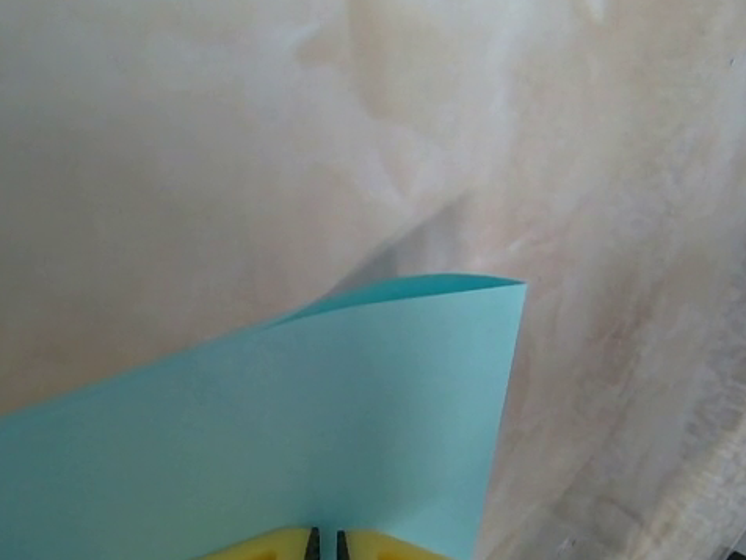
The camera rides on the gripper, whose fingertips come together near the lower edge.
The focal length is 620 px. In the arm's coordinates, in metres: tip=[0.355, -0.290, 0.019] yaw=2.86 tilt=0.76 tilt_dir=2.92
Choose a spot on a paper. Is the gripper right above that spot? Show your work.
Paper: pixel (348, 413)
Where the gripper would land: (318, 551)
Error right in the image ~ 0.006 m
Error up in the image ~ 0.023 m
Image right, in the arm's axes = (cos(yaw), sin(yaw)) = (cos(2.86), sin(2.86)) = (-0.961, 0.278)
Image up, in the arm's axes = (-sin(yaw), cos(yaw)) = (-0.278, -0.961)
Move = error right * image right + error up * image up = 0.006 * (-0.961, 0.278) + 0.023 * (-0.278, -0.961) = (-0.012, -0.020) m
Target = tip + move = (0.355, -0.290) + (-0.012, -0.020) = (0.343, -0.310) m
Distance to move = sqrt((-0.012)**2 + (-0.020)**2) = 0.023 m
Lined up (within 0.02 m)? 0.023 >= 0.02, so no
